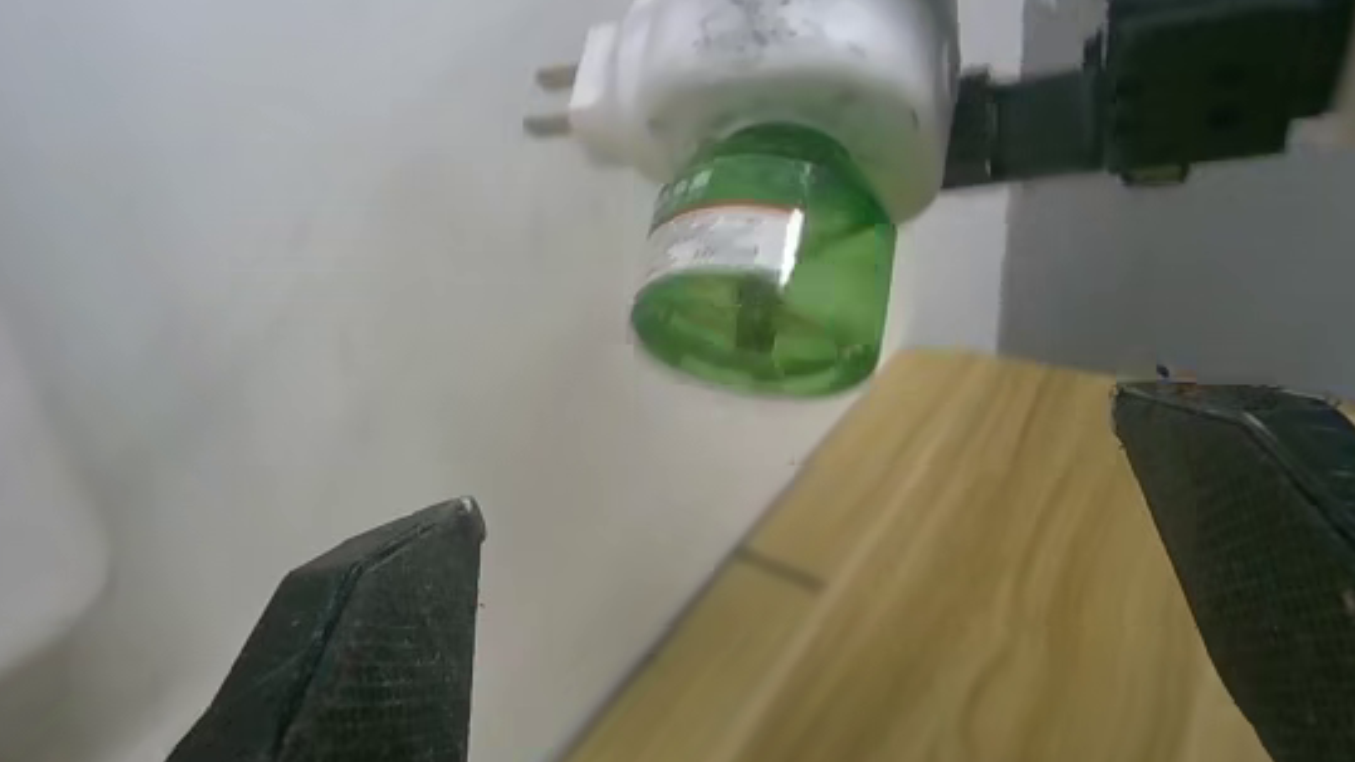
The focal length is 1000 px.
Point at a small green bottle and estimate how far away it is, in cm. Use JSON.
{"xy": [773, 242], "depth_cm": 13.4}
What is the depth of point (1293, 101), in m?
0.147
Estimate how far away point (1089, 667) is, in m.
0.372
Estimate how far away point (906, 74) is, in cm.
14.1
